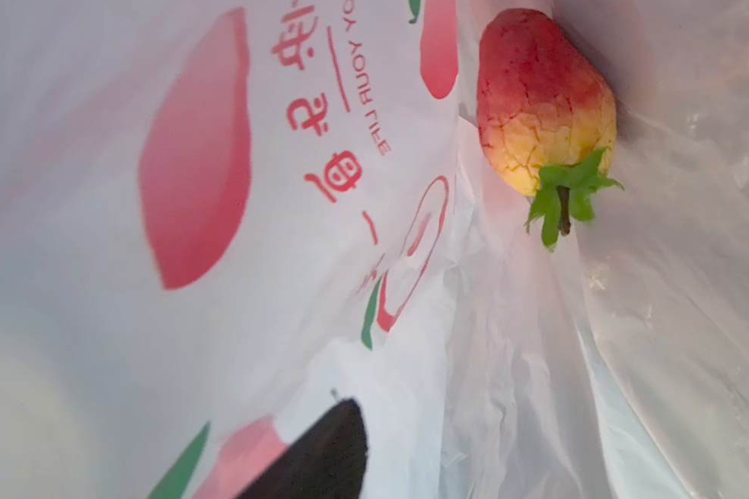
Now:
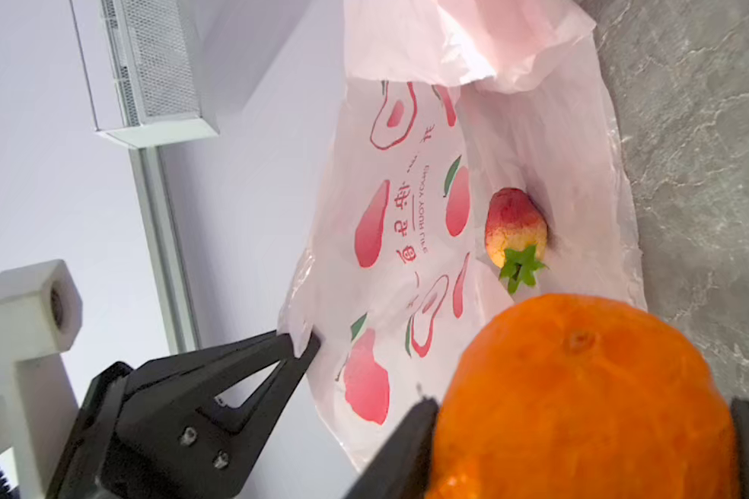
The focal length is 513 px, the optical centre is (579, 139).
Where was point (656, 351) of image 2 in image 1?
moved
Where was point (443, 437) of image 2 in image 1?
moved
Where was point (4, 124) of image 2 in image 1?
out of view
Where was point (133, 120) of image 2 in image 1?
out of view
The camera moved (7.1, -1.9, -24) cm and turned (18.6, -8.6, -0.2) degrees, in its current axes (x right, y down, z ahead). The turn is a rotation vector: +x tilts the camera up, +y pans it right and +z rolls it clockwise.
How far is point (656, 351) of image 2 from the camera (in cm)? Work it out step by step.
In image 1: it moved, so can't triangulate
Depth ≈ 8.7 cm
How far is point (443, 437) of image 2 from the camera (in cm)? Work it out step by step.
In image 1: it moved, so can't triangulate
Depth ≈ 8.0 cm
